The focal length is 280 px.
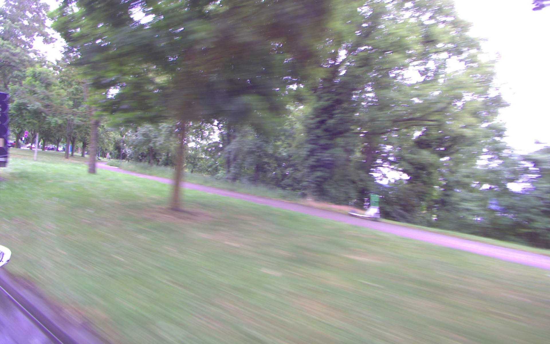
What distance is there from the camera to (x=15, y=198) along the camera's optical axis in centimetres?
682

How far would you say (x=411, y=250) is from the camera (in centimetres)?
617

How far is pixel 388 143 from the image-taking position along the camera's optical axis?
18653 mm

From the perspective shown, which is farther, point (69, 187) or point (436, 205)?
point (436, 205)

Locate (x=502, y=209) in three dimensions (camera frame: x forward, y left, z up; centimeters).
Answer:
(1454, -1165, -149)

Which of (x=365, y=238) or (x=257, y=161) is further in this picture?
(x=257, y=161)

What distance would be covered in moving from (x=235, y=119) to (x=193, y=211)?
334 cm

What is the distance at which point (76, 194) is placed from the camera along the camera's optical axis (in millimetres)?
8179

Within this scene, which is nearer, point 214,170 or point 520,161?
point 520,161

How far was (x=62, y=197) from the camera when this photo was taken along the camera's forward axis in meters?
7.47

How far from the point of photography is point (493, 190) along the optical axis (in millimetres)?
13430

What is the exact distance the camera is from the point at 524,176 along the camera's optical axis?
14512 millimetres

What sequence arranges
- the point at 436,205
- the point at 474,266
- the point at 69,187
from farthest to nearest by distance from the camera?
1. the point at 436,205
2. the point at 69,187
3. the point at 474,266

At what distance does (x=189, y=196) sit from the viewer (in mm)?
10041

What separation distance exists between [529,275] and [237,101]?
6.26 m

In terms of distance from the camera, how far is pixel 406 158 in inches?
706

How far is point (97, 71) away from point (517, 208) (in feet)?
54.2

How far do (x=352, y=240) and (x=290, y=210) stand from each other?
4519 millimetres

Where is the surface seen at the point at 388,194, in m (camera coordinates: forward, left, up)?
(17.70, -7.01, -0.88)

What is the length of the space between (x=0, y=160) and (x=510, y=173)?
20071mm

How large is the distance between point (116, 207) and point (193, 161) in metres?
43.6

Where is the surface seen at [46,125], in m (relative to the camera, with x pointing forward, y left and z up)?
(21.00, 17.06, 3.84)

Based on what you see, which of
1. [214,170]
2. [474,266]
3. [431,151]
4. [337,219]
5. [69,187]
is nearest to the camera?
[474,266]
